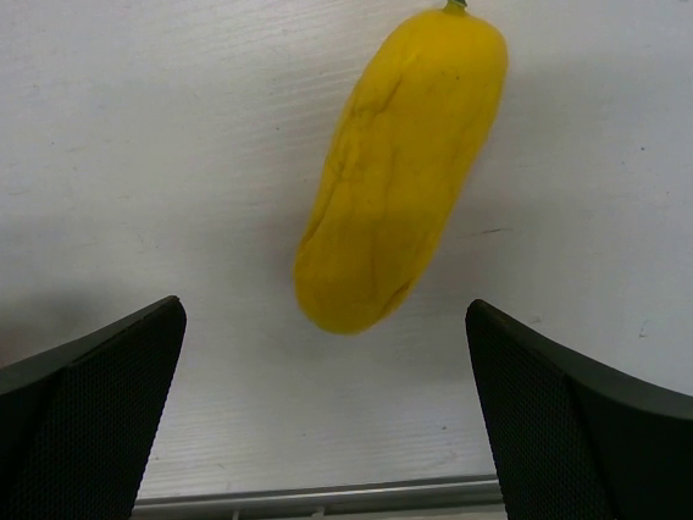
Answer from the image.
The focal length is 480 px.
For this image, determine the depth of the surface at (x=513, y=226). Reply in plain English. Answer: The depth of the surface at (x=513, y=226) is 198 mm.
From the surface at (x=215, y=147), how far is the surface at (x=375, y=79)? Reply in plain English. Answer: The estimated distance from the surface at (x=375, y=79) to the surface at (x=215, y=147) is 76 mm.
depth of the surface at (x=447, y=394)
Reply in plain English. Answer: The picture puts the surface at (x=447, y=394) at a depth of 245 mm.
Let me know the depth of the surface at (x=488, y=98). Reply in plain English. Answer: The distance between the lens and the surface at (x=488, y=98) is 139 mm.
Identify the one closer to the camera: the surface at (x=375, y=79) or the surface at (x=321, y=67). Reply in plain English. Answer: In this photo, of the surface at (x=375, y=79) and the surface at (x=321, y=67), the one closer to the camera is the surface at (x=375, y=79).
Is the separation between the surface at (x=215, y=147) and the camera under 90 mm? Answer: nope
